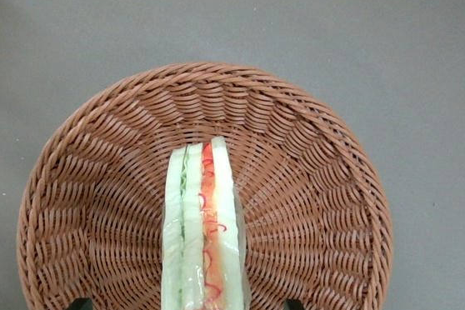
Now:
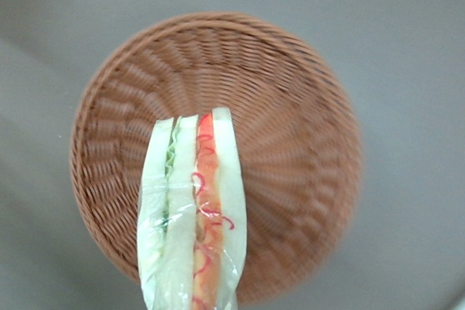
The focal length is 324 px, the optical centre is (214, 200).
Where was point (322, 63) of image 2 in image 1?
[350, 135]
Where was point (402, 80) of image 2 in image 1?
[419, 153]
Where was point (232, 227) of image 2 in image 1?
moved
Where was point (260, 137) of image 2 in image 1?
[264, 210]
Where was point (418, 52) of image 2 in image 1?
[436, 124]
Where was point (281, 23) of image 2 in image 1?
[290, 81]
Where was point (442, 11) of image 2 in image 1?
[460, 85]
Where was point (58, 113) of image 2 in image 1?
[4, 165]
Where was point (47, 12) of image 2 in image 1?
out of view
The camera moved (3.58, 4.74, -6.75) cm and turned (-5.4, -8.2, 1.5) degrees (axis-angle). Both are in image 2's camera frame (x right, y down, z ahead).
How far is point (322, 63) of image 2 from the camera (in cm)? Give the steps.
In image 1: (350, 135)
Lens distortion: small
With the camera's turn undone = (350, 135) rotated by (5.4, 8.2, -1.5) degrees = (411, 92)
Shift in x = 411 - 322 = 89 px
Pixels from centre = 411 - 214 = 197 px
Depth = (focal length · move right - pixels from centre · move ahead) / shift = (324 · 3.58 - 197 · (-6.75)) / 89 = (1159.92 - (-1329.75)) / 89 = 2489.67 / 89 = 28.0 cm
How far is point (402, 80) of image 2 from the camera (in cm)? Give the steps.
In image 1: (419, 153)
Lens distortion: small
With the camera's turn undone = (419, 153) rotated by (5.4, 8.2, -1.5) degrees = (494, 107)
Shift in x = 494 - 402 = 92 px
Pixels from centre = 494 - 214 = 280 px
Depth = (focal length · move right - pixels from centre · move ahead) / shift = (324 · 3.58 - 280 · (-6.75)) / 92 = (1159.92 - (-1890)) / 92 = 3049.92 / 92 = 33.2 cm
